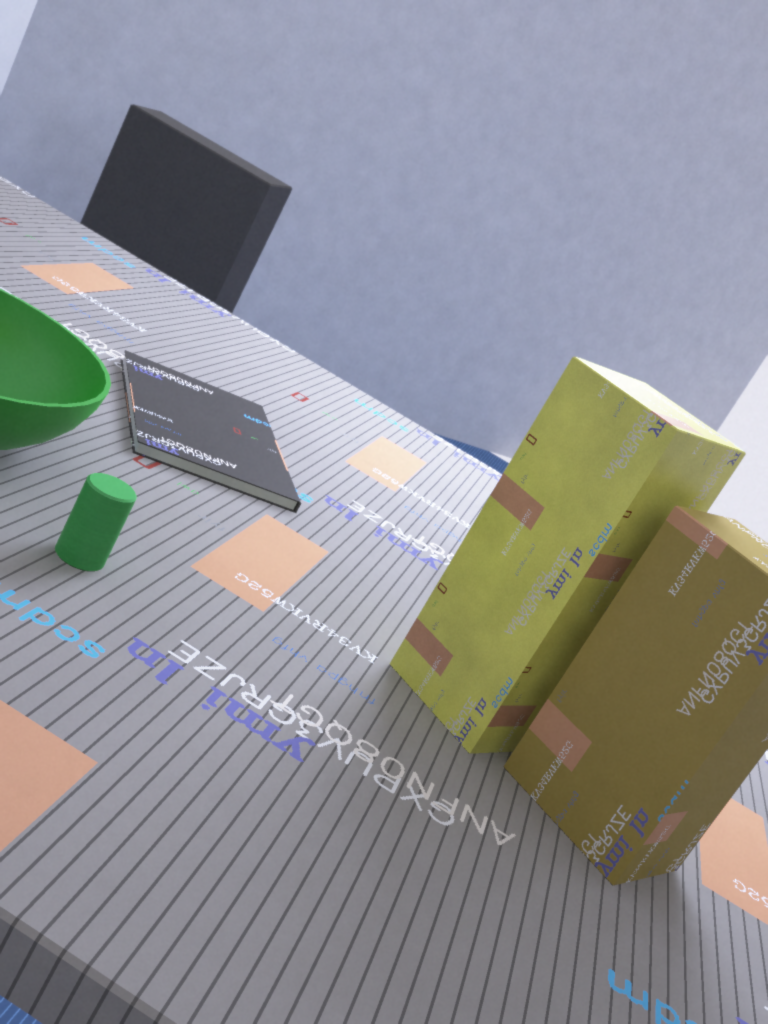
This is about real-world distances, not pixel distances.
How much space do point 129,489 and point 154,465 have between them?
0.541ft

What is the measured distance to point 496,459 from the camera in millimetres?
5210

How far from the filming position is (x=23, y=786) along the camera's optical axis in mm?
421

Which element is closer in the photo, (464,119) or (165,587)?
(165,587)

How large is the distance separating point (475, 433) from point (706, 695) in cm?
466.5

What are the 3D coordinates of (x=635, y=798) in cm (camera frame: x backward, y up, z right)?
(-56.3, -14.0, 12.3)

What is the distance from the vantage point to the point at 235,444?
0.83 meters

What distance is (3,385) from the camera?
70.2 cm

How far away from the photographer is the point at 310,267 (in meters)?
4.34

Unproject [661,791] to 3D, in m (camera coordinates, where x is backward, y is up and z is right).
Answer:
(-0.554, -0.134, 0.133)

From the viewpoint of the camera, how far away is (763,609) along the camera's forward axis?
0.53 metres

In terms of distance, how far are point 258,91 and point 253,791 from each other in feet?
12.31

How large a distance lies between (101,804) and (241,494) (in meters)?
0.36

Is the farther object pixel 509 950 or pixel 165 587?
pixel 165 587

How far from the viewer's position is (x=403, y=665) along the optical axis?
0.65 metres

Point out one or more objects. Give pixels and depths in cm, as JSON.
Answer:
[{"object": "cylinder", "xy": [95, 522], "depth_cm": 56.9}]

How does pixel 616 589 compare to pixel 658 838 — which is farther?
pixel 616 589

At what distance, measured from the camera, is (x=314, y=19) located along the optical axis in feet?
12.62
